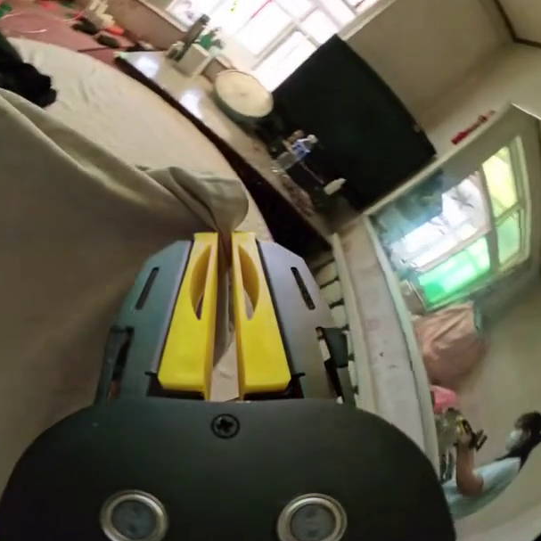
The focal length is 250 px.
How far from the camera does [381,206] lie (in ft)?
4.416

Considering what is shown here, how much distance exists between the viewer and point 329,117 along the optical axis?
3.969 ft

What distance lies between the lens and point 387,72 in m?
1.147

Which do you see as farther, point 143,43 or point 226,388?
point 143,43

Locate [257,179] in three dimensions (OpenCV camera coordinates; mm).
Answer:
(-51, -394, 1035)

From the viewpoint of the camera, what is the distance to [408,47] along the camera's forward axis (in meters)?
0.989

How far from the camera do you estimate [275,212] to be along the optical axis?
1.173 metres

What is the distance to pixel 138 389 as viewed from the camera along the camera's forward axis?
56 mm

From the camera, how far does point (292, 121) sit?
1.284 meters

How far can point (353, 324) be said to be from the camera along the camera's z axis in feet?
3.461

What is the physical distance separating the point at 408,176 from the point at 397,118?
331 millimetres

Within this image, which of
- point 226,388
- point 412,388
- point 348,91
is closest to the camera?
point 226,388

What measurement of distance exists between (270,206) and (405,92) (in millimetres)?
1216

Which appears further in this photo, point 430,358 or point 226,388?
point 430,358

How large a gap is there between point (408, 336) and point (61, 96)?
1.405 m

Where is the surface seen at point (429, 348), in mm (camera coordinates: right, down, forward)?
(627, 314, 871)

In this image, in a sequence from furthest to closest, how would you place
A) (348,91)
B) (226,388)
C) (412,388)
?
(348,91) > (412,388) > (226,388)

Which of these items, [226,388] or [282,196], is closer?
[226,388]

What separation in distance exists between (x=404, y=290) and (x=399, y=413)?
1.734 feet

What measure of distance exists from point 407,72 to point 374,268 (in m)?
1.223

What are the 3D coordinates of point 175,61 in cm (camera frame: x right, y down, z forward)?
(-46.3, -109.6, 94.4)

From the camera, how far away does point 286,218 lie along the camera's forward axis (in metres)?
1.205

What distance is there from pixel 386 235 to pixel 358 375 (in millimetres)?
724
